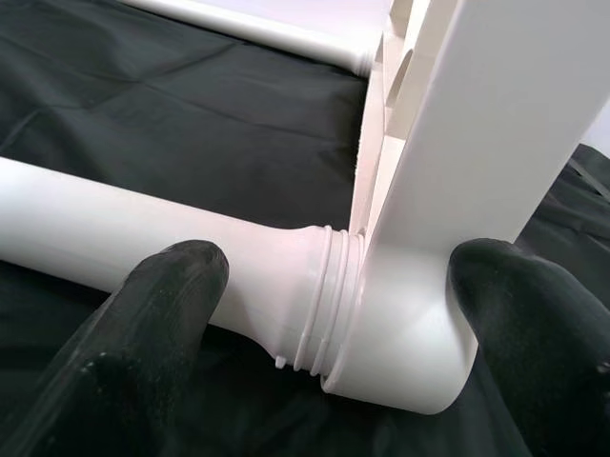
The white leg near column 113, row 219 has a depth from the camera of 4.7 inches.
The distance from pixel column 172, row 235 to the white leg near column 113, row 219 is 0.8 inches.
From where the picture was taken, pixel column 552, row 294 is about 2.7 inches away.
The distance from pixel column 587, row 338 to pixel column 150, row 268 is 3.0 inches.
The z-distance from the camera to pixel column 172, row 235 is 4.6 inches.
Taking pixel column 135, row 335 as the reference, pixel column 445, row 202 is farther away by 1.4 inches.
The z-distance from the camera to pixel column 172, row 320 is 2.7 inches.
